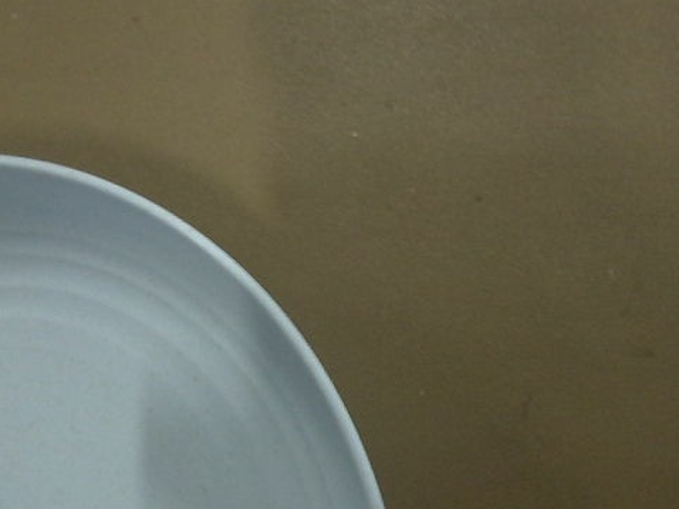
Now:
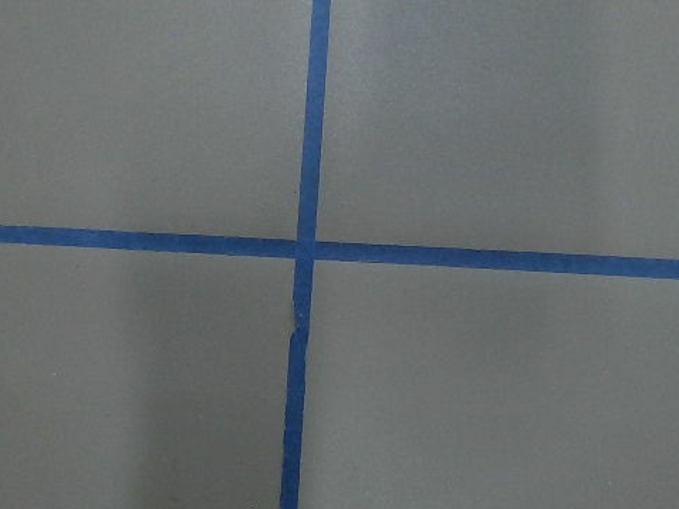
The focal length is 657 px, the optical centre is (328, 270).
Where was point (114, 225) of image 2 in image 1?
out of view
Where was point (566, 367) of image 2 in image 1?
out of view
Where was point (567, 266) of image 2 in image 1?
out of view
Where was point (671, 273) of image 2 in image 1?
out of view
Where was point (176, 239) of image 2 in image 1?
out of view
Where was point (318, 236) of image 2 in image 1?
out of view
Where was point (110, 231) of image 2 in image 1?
out of view
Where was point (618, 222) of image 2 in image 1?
out of view
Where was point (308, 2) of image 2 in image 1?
out of view
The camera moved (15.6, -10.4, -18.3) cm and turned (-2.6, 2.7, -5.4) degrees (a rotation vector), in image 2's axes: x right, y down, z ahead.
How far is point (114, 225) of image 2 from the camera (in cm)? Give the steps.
Same point in image 1: out of view, so can't triangulate
Estimated depth ≈ 36.5 cm
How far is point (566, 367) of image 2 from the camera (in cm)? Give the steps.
Same point in image 1: out of view, so can't triangulate
Estimated depth ≈ 34.2 cm
